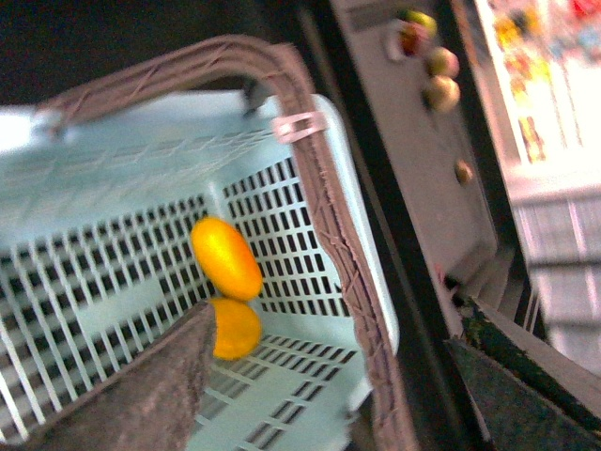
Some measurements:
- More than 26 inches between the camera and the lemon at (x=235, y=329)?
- No.
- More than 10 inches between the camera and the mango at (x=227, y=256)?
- Yes.
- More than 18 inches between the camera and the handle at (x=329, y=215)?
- No.
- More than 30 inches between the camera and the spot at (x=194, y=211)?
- No.
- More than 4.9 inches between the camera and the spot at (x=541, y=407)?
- No.
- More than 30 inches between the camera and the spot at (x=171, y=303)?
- No.
